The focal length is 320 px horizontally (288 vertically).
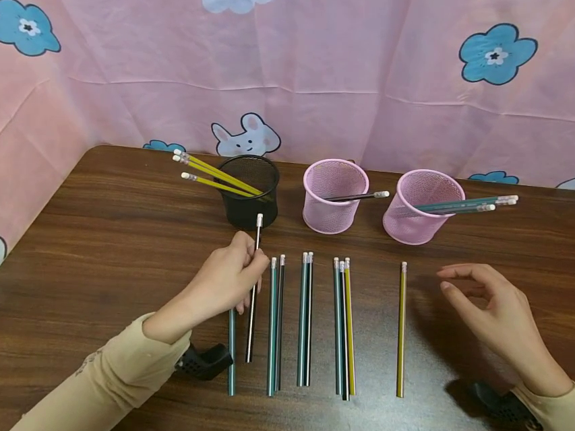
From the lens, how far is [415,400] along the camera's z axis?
1.227 ft

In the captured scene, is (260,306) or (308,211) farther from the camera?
(308,211)

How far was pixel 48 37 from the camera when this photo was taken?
17.94 inches

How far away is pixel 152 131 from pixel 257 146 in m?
0.192

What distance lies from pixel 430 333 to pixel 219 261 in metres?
0.294

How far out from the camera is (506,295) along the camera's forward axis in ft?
1.066

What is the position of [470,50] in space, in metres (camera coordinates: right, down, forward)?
(0.222, -0.224, 0.381)

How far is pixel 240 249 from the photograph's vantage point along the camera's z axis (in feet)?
1.184

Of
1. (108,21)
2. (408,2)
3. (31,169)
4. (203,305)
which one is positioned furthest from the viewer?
(31,169)

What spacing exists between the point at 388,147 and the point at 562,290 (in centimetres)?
33.7

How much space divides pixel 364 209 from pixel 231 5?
1.175ft

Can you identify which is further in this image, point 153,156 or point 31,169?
point 153,156

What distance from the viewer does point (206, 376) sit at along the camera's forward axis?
32.0cm

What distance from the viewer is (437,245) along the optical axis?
49.4cm

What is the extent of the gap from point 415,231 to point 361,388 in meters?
0.254

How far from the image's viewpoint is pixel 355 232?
510 mm

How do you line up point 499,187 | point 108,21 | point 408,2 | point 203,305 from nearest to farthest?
point 203,305 < point 408,2 < point 108,21 < point 499,187

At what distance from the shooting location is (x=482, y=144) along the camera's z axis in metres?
0.496

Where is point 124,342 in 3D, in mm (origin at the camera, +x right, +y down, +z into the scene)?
(-142, 123, 291)

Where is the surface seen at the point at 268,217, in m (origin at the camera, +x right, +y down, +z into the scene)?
(-0.031, 0.003, 0.521)

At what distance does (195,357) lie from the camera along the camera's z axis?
0.317 m

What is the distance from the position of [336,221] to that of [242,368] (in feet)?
0.804

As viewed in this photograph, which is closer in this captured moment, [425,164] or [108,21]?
[108,21]
